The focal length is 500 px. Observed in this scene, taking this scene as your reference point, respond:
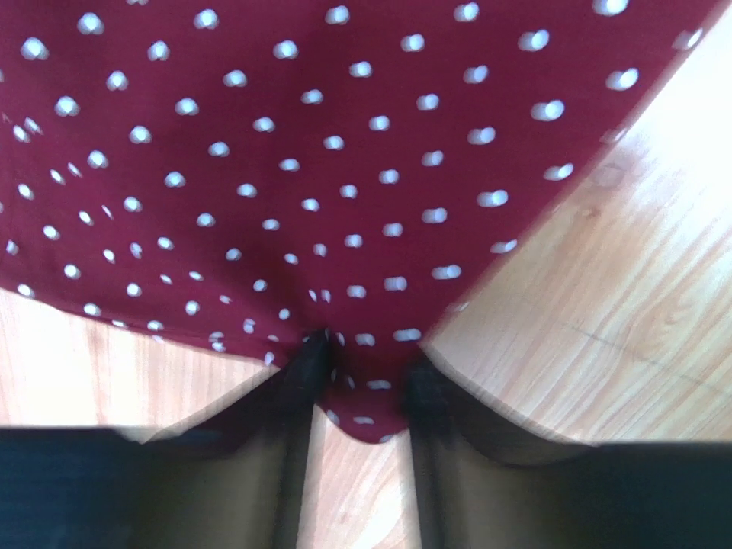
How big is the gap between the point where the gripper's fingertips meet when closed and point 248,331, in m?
0.037

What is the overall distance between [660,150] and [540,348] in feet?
0.199

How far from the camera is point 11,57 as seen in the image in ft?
0.398

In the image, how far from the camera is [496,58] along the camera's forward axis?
10.2 centimetres

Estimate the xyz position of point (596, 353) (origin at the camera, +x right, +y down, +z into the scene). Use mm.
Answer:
(64, 22, 138)

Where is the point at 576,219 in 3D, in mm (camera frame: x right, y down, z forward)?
(51, -13, 120)

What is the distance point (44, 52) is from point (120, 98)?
0.020 metres

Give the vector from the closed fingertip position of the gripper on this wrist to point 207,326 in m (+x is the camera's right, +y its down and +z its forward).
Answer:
(-0.050, -0.003, 0.011)

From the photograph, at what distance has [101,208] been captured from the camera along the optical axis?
141 millimetres

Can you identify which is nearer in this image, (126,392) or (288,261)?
(288,261)

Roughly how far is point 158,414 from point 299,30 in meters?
0.163

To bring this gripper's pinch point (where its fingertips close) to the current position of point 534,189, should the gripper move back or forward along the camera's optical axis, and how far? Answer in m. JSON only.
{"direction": "back", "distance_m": 0.034}

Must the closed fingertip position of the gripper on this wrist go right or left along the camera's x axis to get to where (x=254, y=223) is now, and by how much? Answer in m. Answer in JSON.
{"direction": "left", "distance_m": 0.030}

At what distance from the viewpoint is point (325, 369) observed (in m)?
0.132

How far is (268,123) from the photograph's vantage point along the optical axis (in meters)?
0.120

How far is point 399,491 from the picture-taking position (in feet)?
0.626

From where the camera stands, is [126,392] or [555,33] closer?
[555,33]

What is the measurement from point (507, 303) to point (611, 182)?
0.041 metres

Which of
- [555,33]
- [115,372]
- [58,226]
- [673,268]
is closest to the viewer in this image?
[555,33]

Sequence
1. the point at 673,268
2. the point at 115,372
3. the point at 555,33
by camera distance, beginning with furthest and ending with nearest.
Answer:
the point at 115,372 > the point at 673,268 > the point at 555,33

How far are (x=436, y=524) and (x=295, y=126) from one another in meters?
0.090

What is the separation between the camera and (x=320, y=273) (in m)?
0.136

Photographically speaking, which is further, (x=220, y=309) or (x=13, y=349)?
(x=13, y=349)

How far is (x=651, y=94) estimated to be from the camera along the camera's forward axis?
0.337 feet

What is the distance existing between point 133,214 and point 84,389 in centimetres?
10.9

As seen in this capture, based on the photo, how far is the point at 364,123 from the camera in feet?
0.375

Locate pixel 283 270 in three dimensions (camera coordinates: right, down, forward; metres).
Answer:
(-0.023, -0.001, 0.140)
